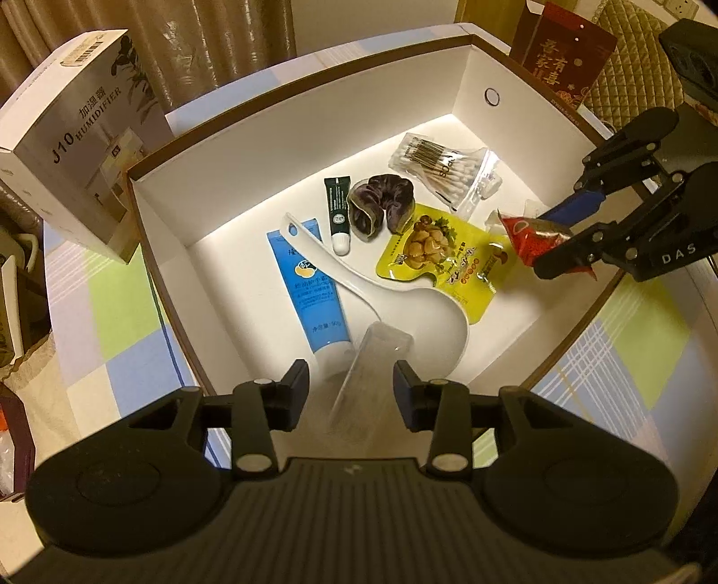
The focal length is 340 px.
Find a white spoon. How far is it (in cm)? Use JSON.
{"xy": [437, 323], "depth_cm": 24.8}
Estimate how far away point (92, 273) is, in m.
0.275
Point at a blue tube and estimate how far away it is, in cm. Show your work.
Pixel: (313, 290)
Edge pixels: (294, 306), (336, 290)
Size in the image = sqrt((336 - 294)**2 + (306 - 290)**2) = 45 px
Actual size ~ 3.5 cm
Distance from the camera = focal length * actual size / size in the image = 340 * 3.5 / 45 = 26.4 cm
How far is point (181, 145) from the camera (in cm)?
19.5
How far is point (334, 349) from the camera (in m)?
0.232
